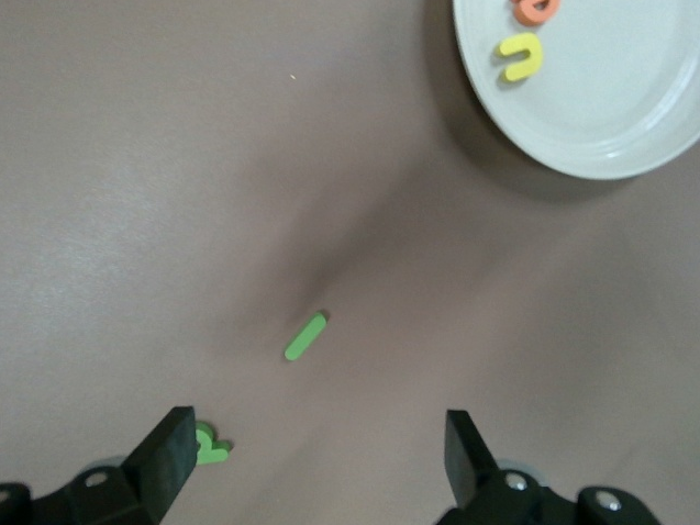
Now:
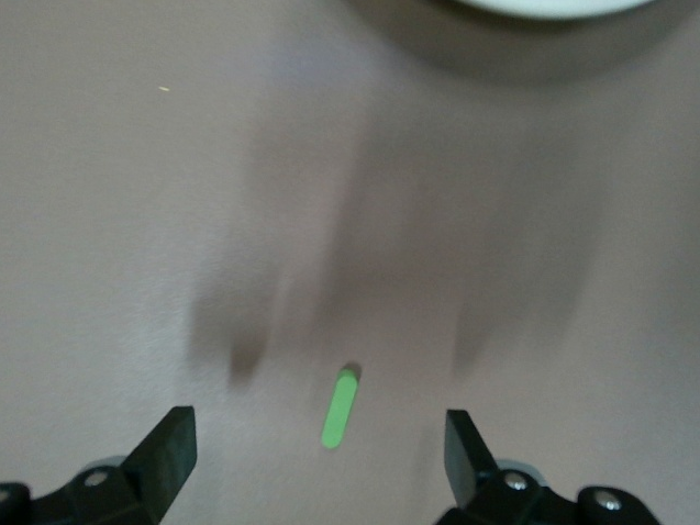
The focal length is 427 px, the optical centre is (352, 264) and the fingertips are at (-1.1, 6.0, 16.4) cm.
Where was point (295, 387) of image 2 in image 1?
[281, 309]
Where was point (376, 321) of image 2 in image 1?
[353, 289]
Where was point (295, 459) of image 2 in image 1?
[259, 358]
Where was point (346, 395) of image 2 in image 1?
[315, 329]
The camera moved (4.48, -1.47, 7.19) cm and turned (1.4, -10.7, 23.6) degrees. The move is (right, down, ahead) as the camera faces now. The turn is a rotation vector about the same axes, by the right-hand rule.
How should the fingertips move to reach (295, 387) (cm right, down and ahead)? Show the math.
In image 1: (281, 309)
Lens distortion: small
Corrected for the turn = (281, 309) rotated by (-1.4, 10.7, -23.6) degrees = (385, 327)
Parallax in x = 385 - 295 = 90 px
Pixels from centre = 385 - 352 = 33 px
Depth = (focal length · move right - pixels from centre · move ahead) / parallax = (427 · 4.48 - 33 · 7.19) / 90 = (1912.96 - 237.27) / 90 = 1675.69 / 90 = 18.6 cm
Right of the camera = (x - centre x) · depth / focal length = (295 - 352) · 18.6 / 427 = -2.5 cm
Down from the camera = (y - centre y) · depth / focal length = (387 - 264) · 18.6 / 427 = 5.4 cm
Offset = (right, down, depth) - fingertips = (-2.5, 5.4, 18.6) - (-1.1, 6.0, 16.4) = (-1.4, -0.6, 2.2) cm
Is that point where the fingertips would close? no
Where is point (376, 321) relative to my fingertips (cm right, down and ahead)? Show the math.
In image 1: (353, 289)
Lens distortion: small
Corrected for the turn = (353, 289) rotated by (-1.4, 10.7, -23.6) degrees = (444, 281)
Parallax in x = 444 - 376 = 68 px
Pixels from centre = 444 - 352 = 92 px
Depth = (focal length · move right - pixels from centre · move ahead) / parallax = (427 · 4.48 - 92 · 7.19) / 68 = (1912.96 - 661.48) / 68 = 1251.48 / 68 = 18.4 cm
Right of the camera = (x - centre x) · depth / focal length = (376 - 352) · 18.4 / 427 = 1.0 cm
Down from the camera = (y - centre y) · depth / focal length = (321 - 264) · 18.4 / 427 = 2.5 cm
Offset = (right, down, depth) - fingertips = (1.0, 2.5, 18.4) - (-1.1, 6.0, 16.4) = (2.1, -3.5, 2.0) cm
Is that point where the fingertips would close? no
